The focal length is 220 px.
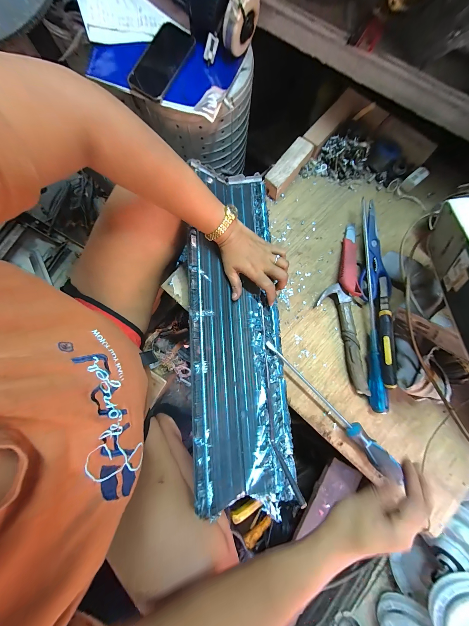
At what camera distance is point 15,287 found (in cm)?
18.8

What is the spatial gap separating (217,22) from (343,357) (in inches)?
28.38

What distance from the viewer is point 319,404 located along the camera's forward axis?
40.6 centimetres

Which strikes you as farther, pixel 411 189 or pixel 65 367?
pixel 411 189

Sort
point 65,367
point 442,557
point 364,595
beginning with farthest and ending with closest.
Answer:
point 364,595 > point 442,557 > point 65,367

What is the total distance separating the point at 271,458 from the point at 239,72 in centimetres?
78.6

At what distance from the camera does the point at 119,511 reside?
0.748 feet

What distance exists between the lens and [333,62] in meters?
0.470

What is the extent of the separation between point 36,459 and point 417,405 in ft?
1.736

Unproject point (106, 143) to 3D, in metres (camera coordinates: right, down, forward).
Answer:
(-0.128, -0.169, 0.224)

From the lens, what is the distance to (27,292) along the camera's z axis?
0.198 meters

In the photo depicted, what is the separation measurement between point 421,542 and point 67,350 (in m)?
0.746

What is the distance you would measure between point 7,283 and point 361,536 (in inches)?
17.00

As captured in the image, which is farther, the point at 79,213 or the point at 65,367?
the point at 79,213

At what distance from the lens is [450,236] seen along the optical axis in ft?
1.074

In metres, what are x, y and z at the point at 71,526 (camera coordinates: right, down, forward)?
(-0.136, 0.178, 0.188)

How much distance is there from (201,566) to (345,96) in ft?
2.866

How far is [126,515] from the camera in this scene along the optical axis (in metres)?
0.342

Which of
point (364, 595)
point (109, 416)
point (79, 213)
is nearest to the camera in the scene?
point (109, 416)

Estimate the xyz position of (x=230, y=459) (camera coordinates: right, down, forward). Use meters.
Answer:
(-0.006, 0.235, 0.360)

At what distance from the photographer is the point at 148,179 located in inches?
10.62

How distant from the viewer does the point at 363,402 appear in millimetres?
403
